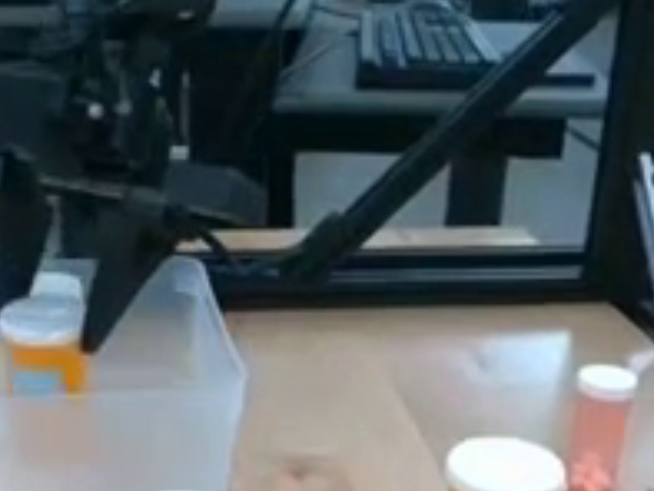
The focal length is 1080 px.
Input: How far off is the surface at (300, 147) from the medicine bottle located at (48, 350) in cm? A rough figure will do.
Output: They're about 64 centimetres apart.
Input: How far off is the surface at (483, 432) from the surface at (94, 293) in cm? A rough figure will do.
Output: They're about 22 centimetres apart.
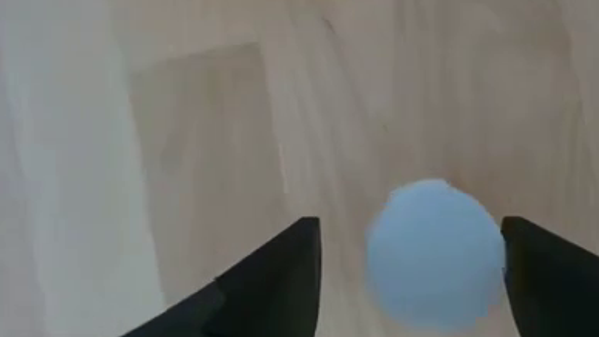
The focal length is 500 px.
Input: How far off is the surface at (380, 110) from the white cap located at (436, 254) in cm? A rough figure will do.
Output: They're about 6 centimetres apart.
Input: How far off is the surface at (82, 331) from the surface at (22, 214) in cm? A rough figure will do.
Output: They're about 4 centimetres apart.
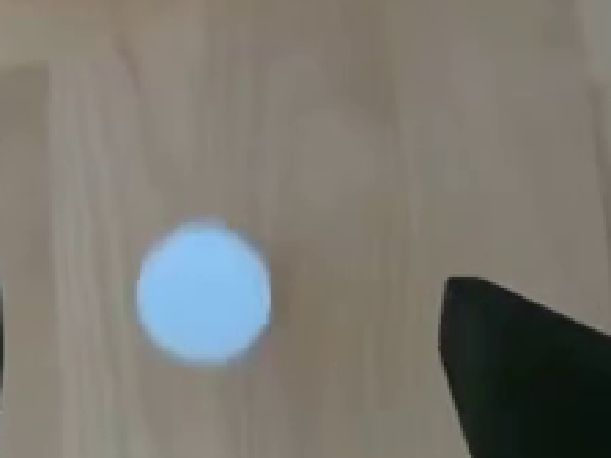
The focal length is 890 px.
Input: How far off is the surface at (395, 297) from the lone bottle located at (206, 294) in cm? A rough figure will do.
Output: They're about 7 centimetres apart.
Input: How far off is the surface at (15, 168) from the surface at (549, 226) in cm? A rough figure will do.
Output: They're about 13 centimetres apart.
